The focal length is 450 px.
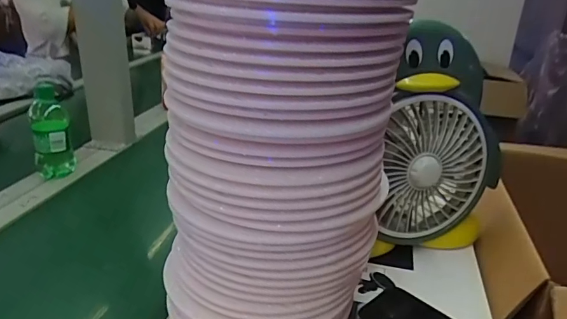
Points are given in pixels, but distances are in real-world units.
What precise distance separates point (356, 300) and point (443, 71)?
0.934 ft

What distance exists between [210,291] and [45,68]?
114.4 centimetres

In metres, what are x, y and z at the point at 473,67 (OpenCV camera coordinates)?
(0.288, -0.139, 0.678)

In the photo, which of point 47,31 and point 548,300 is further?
point 47,31

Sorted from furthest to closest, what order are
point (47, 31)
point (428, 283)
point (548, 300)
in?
point (47, 31) > point (428, 283) > point (548, 300)

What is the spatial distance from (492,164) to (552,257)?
26.1 cm

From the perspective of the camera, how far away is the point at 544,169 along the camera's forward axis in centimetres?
78.0

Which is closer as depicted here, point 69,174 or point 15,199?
point 15,199

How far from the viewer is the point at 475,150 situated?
56.4 centimetres

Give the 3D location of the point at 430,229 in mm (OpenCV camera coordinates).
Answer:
(191, 91, 581)

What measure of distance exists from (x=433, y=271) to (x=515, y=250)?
6.13 inches

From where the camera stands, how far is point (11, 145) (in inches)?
38.84

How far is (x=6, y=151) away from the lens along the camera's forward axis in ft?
3.23

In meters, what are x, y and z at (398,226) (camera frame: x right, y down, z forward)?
(0.163, 0.095, 0.630)

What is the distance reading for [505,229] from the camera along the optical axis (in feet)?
2.06

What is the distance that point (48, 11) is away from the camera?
6.331 ft

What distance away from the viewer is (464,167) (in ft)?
1.86

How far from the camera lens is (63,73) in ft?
4.36

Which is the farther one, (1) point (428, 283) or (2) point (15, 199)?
(2) point (15, 199)

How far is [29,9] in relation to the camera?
77.45 inches

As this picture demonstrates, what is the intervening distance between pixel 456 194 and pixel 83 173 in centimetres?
59.6

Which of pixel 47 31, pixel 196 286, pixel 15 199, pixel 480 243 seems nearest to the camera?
pixel 196 286

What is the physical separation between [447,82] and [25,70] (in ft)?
3.59
